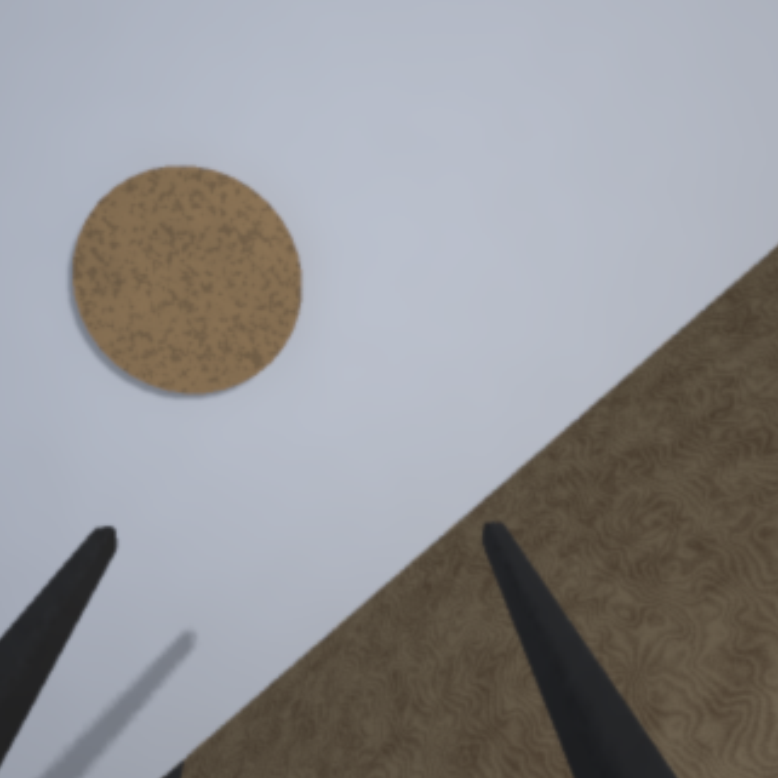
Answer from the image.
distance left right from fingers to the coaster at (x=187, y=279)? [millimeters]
left 50
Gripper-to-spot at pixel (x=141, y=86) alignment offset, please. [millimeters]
left 63, up 125
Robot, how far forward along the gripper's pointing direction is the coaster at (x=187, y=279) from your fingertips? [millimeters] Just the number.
111
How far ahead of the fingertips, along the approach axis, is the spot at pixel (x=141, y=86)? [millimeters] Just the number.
115
